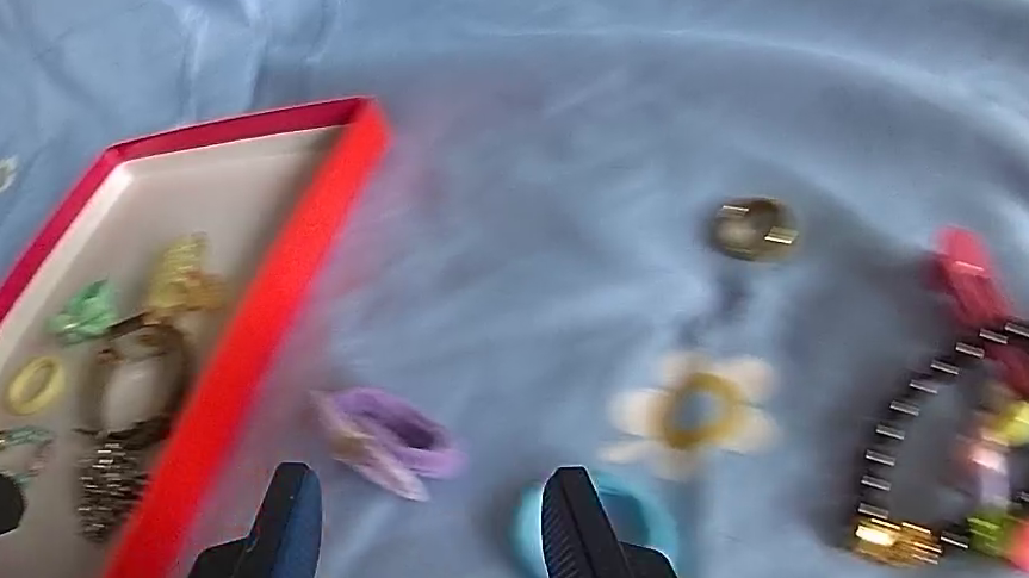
In the picture, is the purple bow further left or further right than the red clip?
Answer: Left.
Picture-wise, does getting the purple bow to the red clip require moving it down or up?
Answer: Up.
